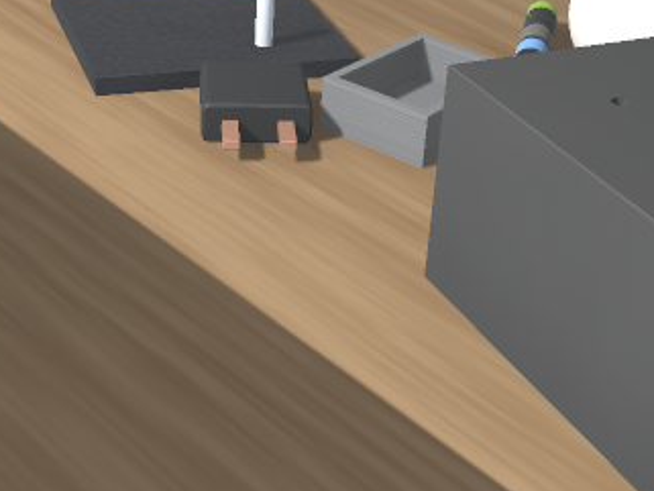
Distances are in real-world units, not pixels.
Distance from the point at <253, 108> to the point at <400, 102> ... 58 mm
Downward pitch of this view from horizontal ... 31 degrees
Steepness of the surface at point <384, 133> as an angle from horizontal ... 90 degrees
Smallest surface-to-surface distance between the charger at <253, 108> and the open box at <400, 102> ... 5 mm
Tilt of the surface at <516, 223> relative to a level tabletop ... 90 degrees
